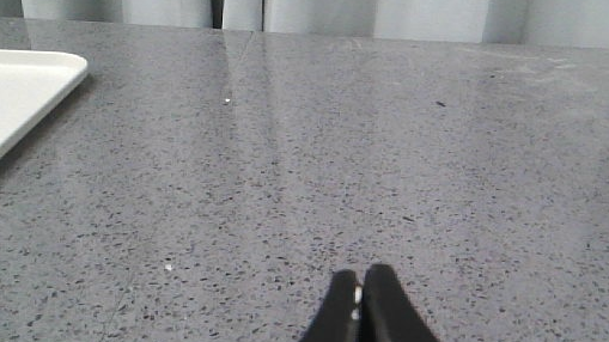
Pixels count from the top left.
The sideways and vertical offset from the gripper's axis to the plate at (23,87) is 24 centimetres to the left and 3 centimetres down.
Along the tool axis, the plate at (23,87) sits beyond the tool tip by 31 centimetres.
